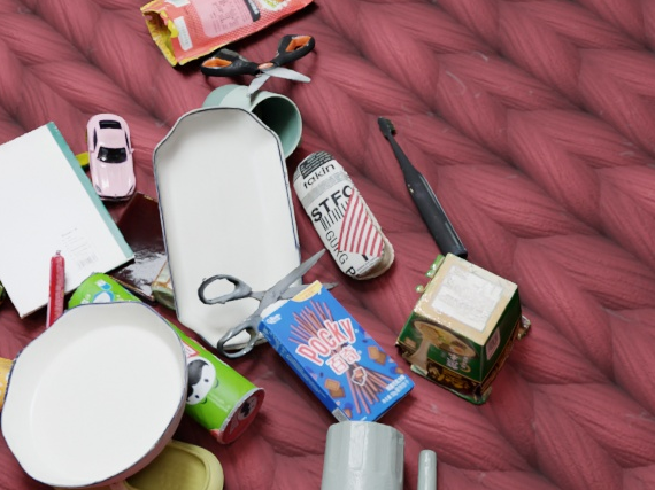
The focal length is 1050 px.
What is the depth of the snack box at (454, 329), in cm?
109.8
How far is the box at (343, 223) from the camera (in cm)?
121.5
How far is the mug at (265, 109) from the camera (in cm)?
125.7
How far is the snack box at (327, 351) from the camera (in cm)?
112.0
